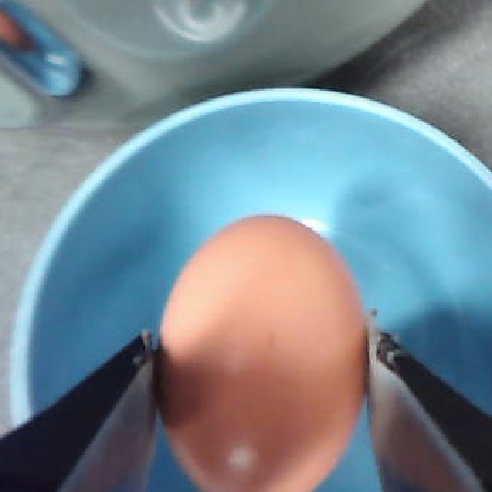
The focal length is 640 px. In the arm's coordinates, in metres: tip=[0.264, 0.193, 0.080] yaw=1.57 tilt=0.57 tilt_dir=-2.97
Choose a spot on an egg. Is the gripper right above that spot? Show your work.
Egg: pixel (261, 363)
Going straight down, the gripper lands at: (268, 379)
Error right in the image ≈ 0.000 m
Error up in the image ≈ 0.004 m
Image right, in the arm's axes = (cos(yaw), sin(yaw)) = (cos(1.57), sin(1.57)) = (0.001, 1.000)
Image up, in the arm's axes = (-sin(yaw), cos(yaw)) = (-1.000, 0.001)
Move = error right × image right + error up × image up = 0.000 × (0.001, 1.000) + 0.004 × (-1.000, 0.001) = (-0.004, 0.000) m
Target = tip + move = (0.264, 0.193) + (-0.004, 0.000) = (0.260, 0.193) m
Length of the move = √((-0.004)² + 0.000²) = 0.004 m
Lined up (within 0.02 m)? 0.004 < 0.02, so yes
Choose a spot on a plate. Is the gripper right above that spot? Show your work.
Plate: pixel (467, 257)
Going straight down, the gripper lands at: (268, 379)
Error right in the image ≈ 0.046 m
Error up in the image ≈ 0.029 m
Image right, in the arm's axes = (cos(yaw), sin(yaw)) = (cos(1.57), sin(1.57)) = (0.001, 1.000)
Image up, in the arm's axes = (-sin(yaw), cos(yaw)) = (-1.000, 0.001)
Move = error right × image right + error up × image up = 0.046 × (0.001, 1.000) + 0.029 × (-1.000, 0.001) = (-0.029, 0.046) m
Target = tip + move = (0.264, 0.193) + (-0.029, 0.046) = (0.235, 0.239) m
Length of the move = √((-0.029)² + 0.046²) = 0.054 m
Lined up (within 0.02 m)? 0.054 ≥ 0.02, so no
